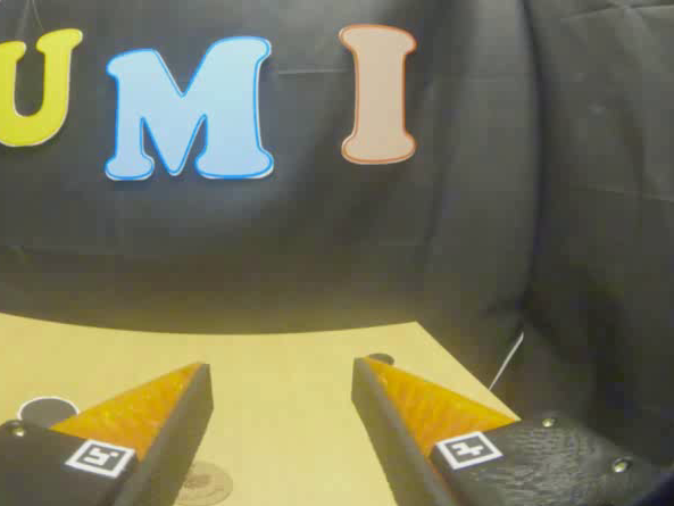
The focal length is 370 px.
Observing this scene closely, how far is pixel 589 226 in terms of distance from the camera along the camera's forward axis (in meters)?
0.59

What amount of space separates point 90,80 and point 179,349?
26.32 inches

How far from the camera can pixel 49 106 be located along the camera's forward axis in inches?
22.16

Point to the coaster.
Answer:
[202,483]

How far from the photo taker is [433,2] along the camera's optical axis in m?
0.62

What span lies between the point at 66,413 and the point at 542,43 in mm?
1104

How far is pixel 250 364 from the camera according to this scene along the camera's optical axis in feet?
2.02

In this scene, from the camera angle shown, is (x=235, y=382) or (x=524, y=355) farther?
(x=524, y=355)

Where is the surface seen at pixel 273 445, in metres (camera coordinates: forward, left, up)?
(0.427, 0.071, -0.297)

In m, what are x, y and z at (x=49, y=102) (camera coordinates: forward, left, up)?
(0.560, 0.631, 0.360)

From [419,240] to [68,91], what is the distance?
33.62 inches

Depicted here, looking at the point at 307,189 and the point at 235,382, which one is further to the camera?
the point at 307,189

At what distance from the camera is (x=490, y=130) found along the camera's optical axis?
673 millimetres

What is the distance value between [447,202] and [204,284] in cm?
53.3

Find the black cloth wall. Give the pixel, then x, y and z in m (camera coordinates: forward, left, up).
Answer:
[574,180], at (0.609, -0.482, 0.138)

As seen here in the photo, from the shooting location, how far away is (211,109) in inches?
24.41

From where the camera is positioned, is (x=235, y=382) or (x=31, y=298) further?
(x=31, y=298)

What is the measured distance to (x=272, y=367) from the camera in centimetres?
61.1

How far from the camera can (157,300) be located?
0.72 m
